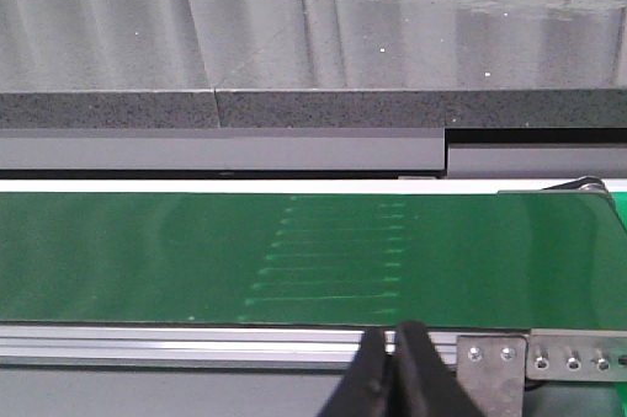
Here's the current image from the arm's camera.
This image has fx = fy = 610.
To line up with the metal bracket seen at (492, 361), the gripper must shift right.
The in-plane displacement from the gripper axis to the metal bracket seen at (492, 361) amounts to 4.7 cm to the right and 10.5 cm down.
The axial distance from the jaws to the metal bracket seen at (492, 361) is 15.5 cm.
